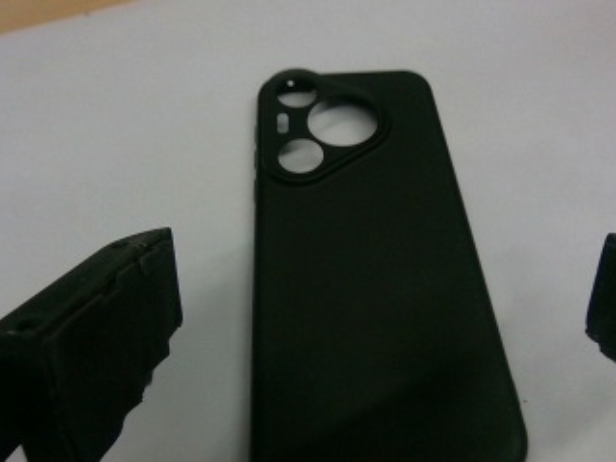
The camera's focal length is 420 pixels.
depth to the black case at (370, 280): 13.8 centimeters
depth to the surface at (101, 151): 18.6 centimeters
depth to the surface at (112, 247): 8.4 centimeters
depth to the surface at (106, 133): 19.1 centimeters
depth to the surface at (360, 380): 12.2 centimeters
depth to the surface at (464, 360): 12.3 centimeters
